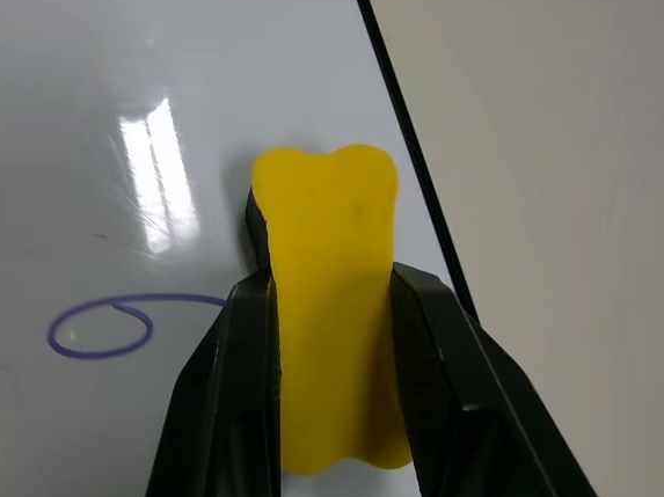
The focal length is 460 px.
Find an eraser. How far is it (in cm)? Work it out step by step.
Pixel: (328, 268)
Endpoints: (323, 154), (337, 461)
Size in the image = √((337 - 323)² + (461 - 154)²) = 307 px
Actual size ≈ 6.2 cm
Distance = focal length × actual size / size in the image = 460 × 6.2 / 307 = 9.3 cm
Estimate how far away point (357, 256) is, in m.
0.09
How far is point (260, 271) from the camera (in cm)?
9.5
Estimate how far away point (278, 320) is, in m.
0.09
